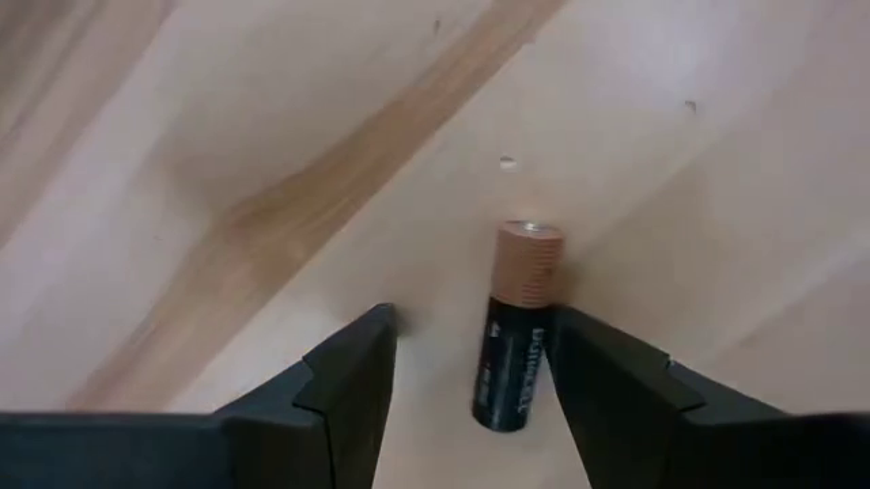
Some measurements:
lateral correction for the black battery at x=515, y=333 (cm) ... right 0.7
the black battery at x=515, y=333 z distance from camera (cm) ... 9.6
